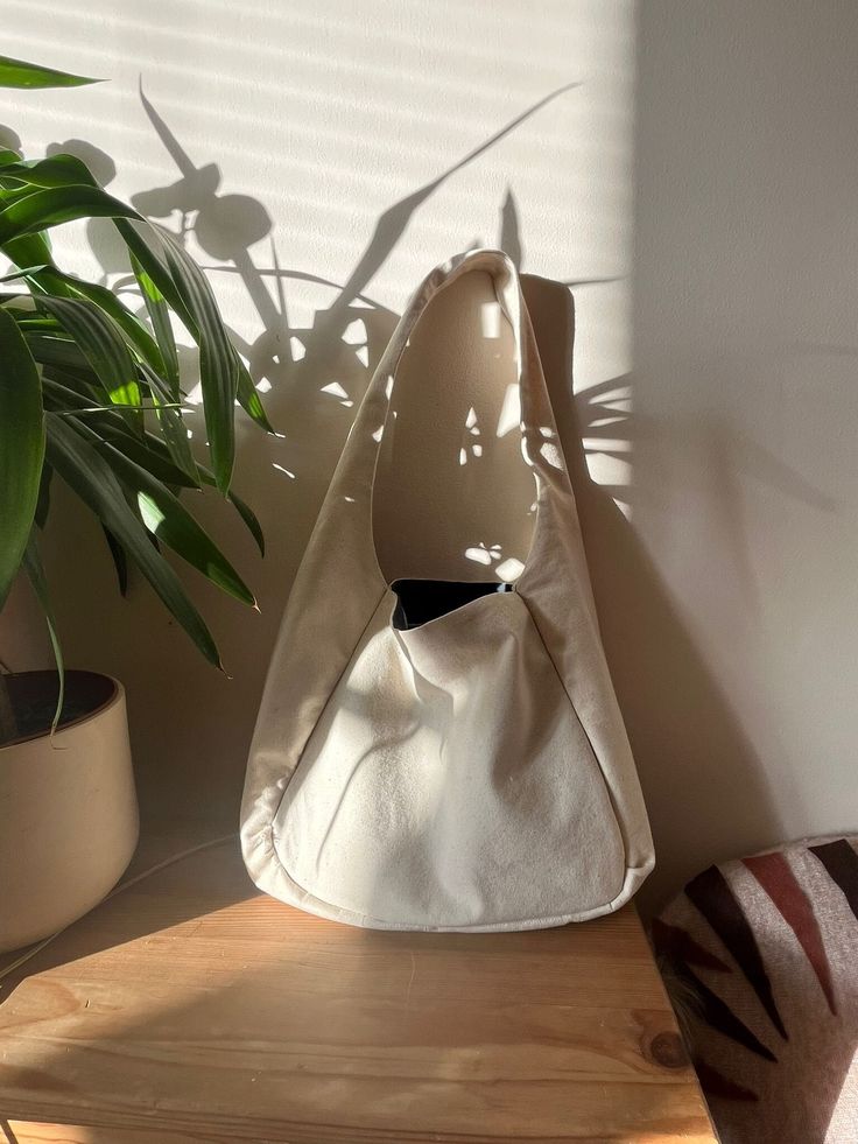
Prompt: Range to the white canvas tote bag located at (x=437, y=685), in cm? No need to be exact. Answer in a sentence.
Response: Relative to the camera, the white canvas tote bag located at (x=437, y=685) sits at a depth of 84 cm.

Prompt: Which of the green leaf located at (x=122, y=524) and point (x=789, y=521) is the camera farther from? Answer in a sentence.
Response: Comparing how far the green leaf located at (x=122, y=524) and point (x=789, y=521) are from the camera, the farther is point (x=789, y=521).

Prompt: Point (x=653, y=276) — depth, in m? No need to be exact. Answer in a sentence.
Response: In camera coordinates, point (x=653, y=276) has a depth of 0.89 m.

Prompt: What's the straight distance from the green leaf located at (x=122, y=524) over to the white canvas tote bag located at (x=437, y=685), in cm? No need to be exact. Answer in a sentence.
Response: The segment joining the green leaf located at (x=122, y=524) and the white canvas tote bag located at (x=437, y=685) has a length of 27 cm.

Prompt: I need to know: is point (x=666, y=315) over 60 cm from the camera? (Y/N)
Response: Y

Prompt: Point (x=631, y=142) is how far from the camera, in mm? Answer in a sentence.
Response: Along the camera's viewing axis, point (x=631, y=142) is 873 mm out.

